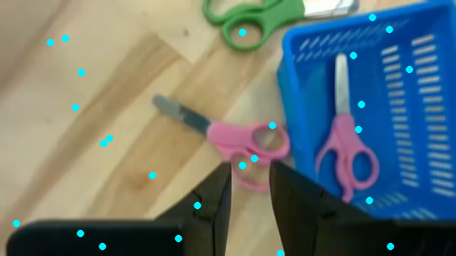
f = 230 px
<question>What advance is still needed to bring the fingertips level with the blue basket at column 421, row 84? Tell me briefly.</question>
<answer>Close to 3.1 inches.</answer>
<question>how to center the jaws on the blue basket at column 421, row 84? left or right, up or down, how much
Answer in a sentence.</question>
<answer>Move 5.3 inches right and 1.1 inches up.</answer>
